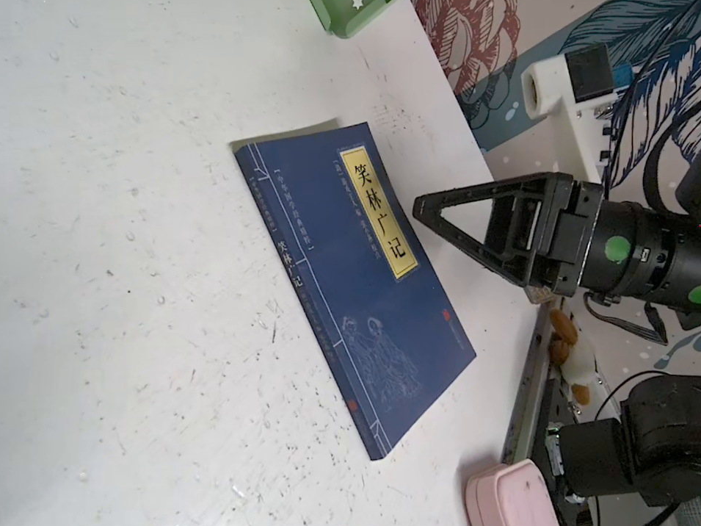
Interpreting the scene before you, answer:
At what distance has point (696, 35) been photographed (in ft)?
1.946

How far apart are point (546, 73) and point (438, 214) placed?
0.106 meters

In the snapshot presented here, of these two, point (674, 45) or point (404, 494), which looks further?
point (674, 45)

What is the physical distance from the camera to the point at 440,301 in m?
0.398

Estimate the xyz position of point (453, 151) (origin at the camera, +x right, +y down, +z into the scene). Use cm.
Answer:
(11.5, -11.9, 59.0)

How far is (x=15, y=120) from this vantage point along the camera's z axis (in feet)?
0.607

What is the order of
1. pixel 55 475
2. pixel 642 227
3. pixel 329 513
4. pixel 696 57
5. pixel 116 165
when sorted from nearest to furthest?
pixel 55 475 → pixel 116 165 → pixel 329 513 → pixel 642 227 → pixel 696 57

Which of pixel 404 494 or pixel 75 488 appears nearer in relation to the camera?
pixel 75 488

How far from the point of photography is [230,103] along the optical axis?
0.294 meters

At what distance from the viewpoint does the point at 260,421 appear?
233 mm

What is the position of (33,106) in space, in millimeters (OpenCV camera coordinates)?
(-129, -59, 193)

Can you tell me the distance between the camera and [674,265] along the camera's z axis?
0.328 metres

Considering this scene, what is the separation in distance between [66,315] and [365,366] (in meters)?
0.173

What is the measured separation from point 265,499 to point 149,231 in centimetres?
12.6

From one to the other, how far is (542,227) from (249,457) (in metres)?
0.210

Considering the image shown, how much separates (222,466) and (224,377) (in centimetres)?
3.7

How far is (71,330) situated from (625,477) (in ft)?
1.495

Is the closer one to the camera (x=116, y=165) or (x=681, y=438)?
(x=116, y=165)

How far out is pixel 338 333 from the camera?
290 millimetres

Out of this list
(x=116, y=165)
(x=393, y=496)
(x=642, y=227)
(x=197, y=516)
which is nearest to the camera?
(x=197, y=516)

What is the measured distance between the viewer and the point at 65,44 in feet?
0.705

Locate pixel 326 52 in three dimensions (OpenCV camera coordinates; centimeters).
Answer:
(-2.3, -16.3, 41.9)

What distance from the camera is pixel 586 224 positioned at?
0.306 m
